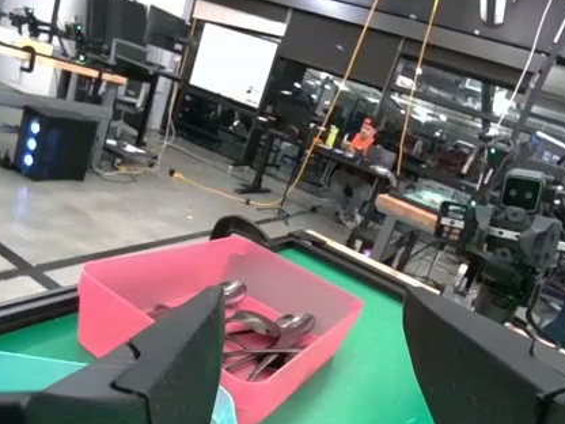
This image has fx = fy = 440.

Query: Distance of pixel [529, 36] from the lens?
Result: roughly 4.16 metres
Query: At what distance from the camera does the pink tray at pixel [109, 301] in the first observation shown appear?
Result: roughly 0.33 metres
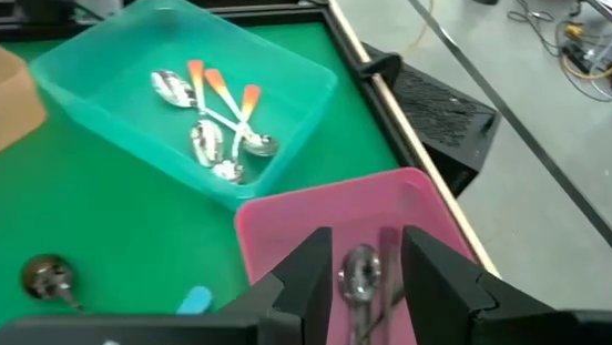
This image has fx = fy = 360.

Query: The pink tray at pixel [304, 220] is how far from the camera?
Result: roughly 0.35 metres
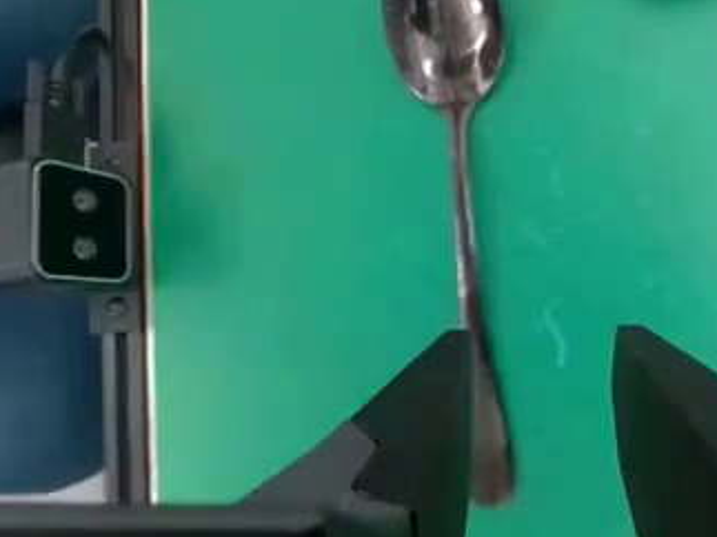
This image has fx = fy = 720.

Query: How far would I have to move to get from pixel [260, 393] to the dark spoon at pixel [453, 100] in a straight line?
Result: roughly 0.13 metres
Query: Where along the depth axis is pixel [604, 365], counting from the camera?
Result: roughly 0.23 metres
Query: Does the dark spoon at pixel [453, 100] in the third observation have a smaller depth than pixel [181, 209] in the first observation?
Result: yes
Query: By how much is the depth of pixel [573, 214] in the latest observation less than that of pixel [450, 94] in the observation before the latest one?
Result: 0.69 metres
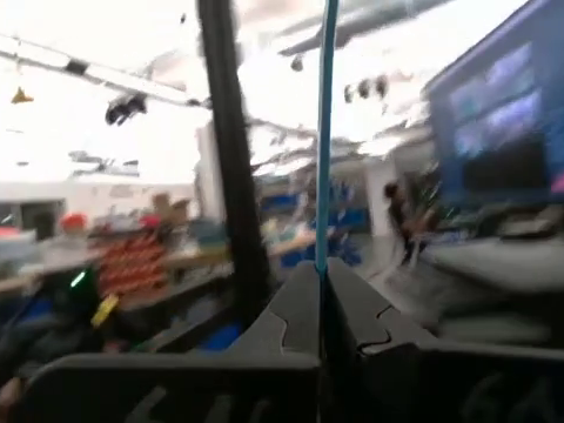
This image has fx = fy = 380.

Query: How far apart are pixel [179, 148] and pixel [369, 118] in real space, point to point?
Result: roughly 2.19 metres
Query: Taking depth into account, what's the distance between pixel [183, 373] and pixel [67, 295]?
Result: roughly 0.51 metres
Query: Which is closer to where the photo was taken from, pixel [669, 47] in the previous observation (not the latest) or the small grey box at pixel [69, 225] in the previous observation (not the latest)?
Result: pixel [669, 47] in the previous observation (not the latest)
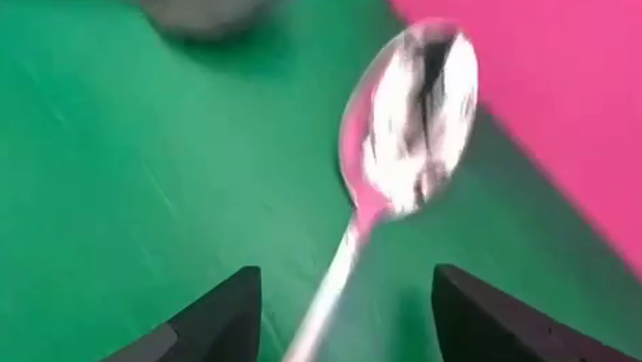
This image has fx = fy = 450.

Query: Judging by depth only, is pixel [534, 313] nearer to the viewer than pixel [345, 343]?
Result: yes
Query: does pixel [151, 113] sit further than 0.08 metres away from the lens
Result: yes
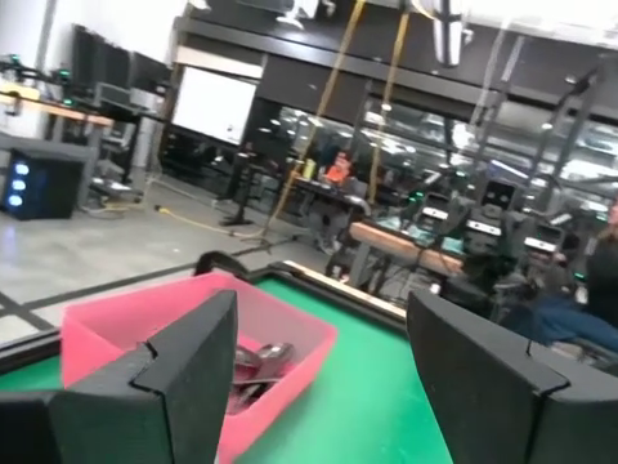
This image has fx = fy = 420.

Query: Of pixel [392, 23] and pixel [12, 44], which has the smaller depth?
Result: pixel [12, 44]
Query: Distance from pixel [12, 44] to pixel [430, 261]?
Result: roughly 3.93 metres
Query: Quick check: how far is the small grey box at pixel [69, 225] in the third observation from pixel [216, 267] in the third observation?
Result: roughly 0.05 metres
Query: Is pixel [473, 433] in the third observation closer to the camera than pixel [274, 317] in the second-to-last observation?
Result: no
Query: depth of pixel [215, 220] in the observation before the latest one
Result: roughly 0.13 metres
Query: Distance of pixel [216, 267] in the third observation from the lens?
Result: roughly 0.30 metres
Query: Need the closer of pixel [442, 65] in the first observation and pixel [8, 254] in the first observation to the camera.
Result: pixel [8, 254] in the first observation
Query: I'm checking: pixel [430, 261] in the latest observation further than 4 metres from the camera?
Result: no
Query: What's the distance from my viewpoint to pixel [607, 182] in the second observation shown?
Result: roughly 1.59 metres
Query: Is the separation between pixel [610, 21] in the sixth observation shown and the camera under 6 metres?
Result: yes
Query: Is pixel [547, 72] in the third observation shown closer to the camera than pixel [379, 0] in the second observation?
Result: yes
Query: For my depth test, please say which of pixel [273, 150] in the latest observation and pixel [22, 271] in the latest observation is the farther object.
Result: pixel [273, 150] in the latest observation
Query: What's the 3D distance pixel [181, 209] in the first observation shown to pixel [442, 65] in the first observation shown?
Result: roughly 2.98 metres
